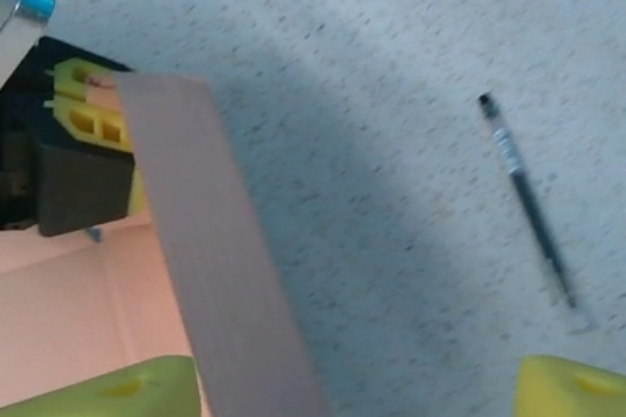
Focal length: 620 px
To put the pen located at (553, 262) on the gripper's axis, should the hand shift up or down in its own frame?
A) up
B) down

B

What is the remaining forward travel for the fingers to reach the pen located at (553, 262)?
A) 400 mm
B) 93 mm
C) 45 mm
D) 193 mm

D

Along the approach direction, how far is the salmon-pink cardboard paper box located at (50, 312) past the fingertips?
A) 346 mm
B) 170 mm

B

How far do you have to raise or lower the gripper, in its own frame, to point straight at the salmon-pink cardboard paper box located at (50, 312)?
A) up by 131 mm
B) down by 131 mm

B

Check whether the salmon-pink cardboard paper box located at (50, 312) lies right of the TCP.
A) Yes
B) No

B

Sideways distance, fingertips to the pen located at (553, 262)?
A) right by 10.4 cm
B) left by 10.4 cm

A

